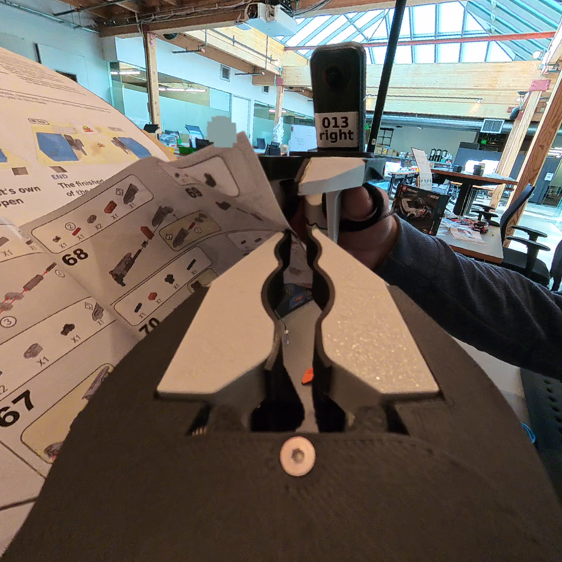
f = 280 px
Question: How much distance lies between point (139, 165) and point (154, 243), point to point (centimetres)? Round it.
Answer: Around 6 cm.

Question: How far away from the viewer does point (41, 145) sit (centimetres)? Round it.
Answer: 20 cm from the camera.

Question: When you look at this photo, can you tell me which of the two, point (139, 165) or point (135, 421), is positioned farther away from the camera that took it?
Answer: Point (139, 165) sits farther back.

